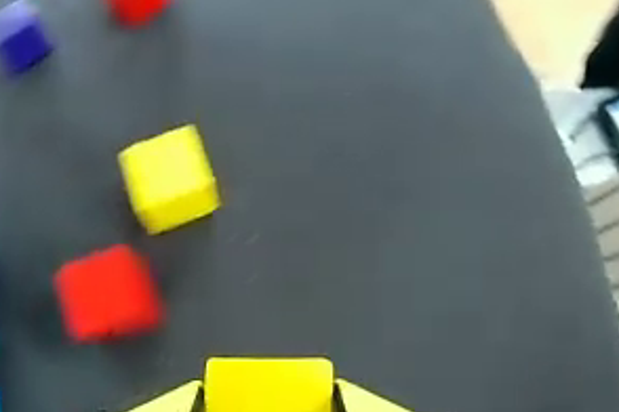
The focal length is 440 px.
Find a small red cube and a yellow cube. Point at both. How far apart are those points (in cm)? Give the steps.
Small red cube: at (108, 293), depth ~ 16.8 cm
Yellow cube: at (169, 177), depth ~ 18.2 cm
Gap in the image plane ~ 5.2 cm
Depth gap = 18.2 - 16.8 = 1.4 cm
Straight-line distance = sqrt(gap in the image plane**2 + depth gap**2) = sqrt(5.2**2 + 1.4**2) = 5.4 cm
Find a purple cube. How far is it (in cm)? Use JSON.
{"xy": [15, 26], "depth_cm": 21.0}
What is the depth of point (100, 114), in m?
0.23
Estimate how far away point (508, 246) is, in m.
0.20
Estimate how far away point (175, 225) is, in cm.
20.5
